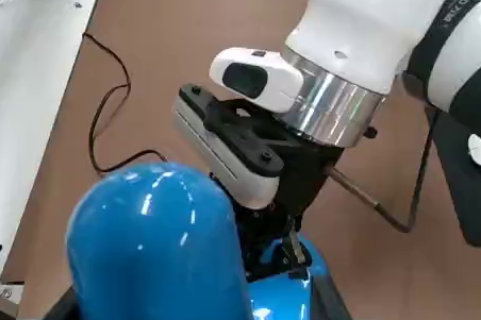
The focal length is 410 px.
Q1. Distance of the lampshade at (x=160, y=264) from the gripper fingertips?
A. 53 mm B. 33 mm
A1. A

